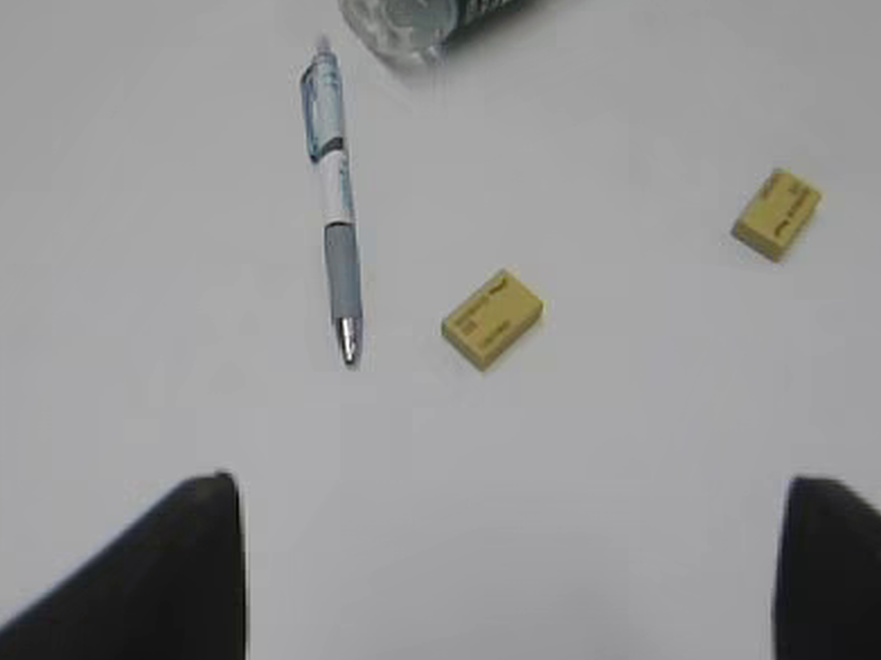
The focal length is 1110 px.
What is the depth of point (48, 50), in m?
0.45
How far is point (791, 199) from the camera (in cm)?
42.7
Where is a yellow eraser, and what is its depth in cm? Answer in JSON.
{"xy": [487, 323], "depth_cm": 39.0}
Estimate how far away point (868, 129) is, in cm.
46.1
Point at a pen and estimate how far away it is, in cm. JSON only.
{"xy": [321, 86], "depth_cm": 44.1}
